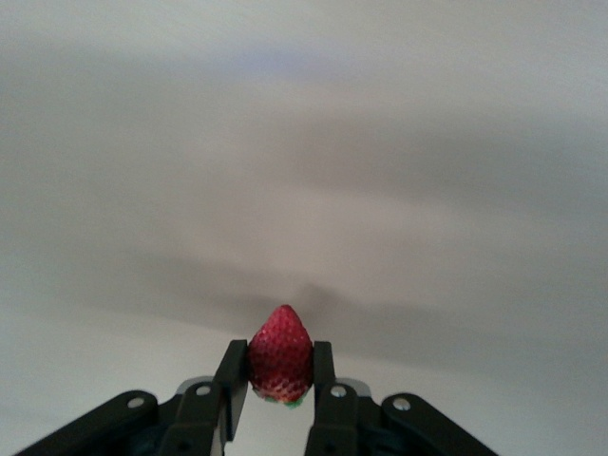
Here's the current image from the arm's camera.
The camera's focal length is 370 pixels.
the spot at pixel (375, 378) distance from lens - 8.1 inches
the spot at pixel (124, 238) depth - 7.4 inches
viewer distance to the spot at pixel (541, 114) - 5.6 inches
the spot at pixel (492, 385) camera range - 7.9 inches
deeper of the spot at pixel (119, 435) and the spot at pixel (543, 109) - The spot at pixel (543, 109)
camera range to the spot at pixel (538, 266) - 6.6 inches
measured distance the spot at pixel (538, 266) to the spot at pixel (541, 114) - 2.7 inches
